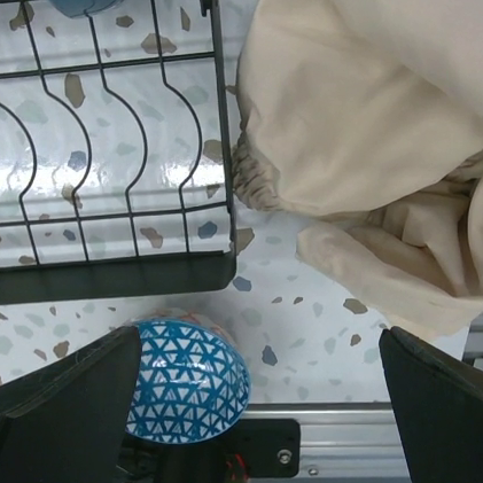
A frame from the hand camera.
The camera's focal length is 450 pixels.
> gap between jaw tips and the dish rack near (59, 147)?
About 9.0 inches.
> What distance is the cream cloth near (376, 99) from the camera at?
About 9.1 inches.
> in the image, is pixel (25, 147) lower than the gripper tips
No.
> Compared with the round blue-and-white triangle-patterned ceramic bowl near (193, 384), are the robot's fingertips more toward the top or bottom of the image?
Top.
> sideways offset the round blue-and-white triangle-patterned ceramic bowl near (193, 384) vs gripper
Left: 2.2 inches.
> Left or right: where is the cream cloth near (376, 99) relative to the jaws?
Right.
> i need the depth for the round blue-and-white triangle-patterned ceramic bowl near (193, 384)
About 15.0 inches.
